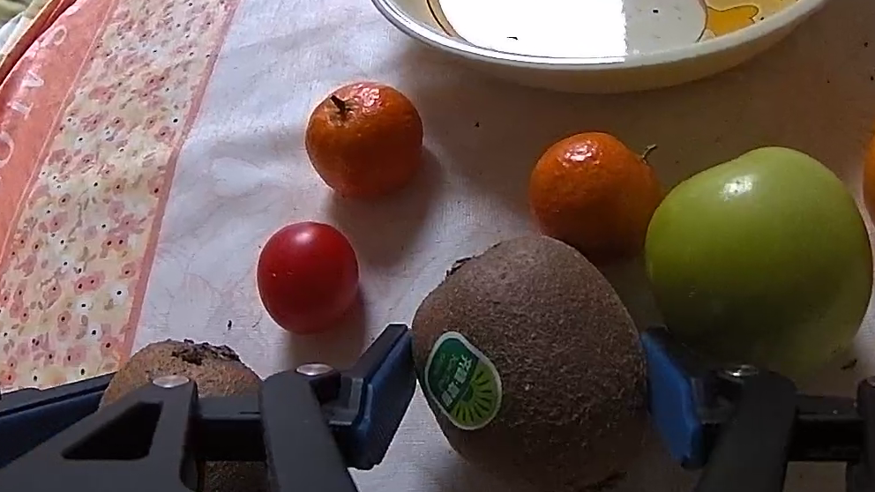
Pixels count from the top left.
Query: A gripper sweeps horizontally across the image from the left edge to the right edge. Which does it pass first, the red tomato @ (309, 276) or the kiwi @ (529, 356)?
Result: the red tomato
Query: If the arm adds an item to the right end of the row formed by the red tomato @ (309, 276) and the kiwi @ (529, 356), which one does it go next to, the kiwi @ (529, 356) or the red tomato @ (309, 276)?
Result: the kiwi
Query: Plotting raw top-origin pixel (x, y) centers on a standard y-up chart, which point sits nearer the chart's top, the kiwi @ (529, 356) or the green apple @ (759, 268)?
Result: the kiwi
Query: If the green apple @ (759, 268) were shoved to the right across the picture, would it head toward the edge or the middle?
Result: the edge
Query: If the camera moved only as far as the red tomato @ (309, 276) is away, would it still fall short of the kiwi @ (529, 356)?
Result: no
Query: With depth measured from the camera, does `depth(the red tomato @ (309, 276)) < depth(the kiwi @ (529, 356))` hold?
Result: no
